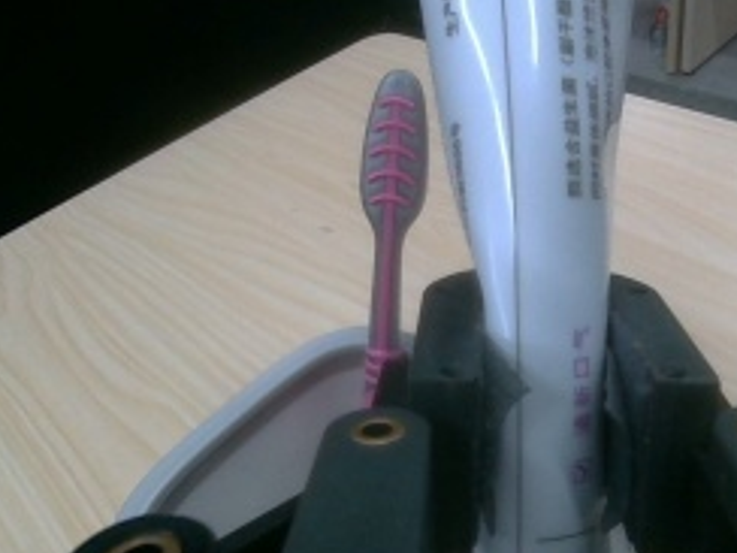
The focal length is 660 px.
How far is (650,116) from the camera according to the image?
384 mm

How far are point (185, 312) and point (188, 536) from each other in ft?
0.997

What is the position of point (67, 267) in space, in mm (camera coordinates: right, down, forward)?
(-172, -5, 413)

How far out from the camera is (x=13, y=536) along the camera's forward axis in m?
0.283

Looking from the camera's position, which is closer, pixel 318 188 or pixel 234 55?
pixel 318 188

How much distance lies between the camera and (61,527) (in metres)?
0.280

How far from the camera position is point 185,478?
0.446 ft

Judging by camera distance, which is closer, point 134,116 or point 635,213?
point 635,213

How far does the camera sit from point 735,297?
26.8 centimetres

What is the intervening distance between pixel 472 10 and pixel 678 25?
173.5 cm

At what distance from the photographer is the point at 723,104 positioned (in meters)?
1.434

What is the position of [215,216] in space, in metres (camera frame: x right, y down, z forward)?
(-0.090, -0.037, 0.417)

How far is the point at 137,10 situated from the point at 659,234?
421 mm

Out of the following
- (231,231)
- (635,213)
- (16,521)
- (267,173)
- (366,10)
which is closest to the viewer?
(16,521)

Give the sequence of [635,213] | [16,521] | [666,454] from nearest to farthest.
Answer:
[666,454]
[16,521]
[635,213]

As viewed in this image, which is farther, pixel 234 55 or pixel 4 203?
pixel 234 55

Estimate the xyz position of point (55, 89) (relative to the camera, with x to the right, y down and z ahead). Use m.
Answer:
(-0.223, -0.136, 0.516)

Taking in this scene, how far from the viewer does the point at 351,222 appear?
379 mm

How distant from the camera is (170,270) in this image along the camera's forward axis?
0.387 meters

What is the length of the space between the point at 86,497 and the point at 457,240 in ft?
0.668

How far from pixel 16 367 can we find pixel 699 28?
1693 mm

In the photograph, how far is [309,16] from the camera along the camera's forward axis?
601mm

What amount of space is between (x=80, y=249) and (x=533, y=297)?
1.295ft
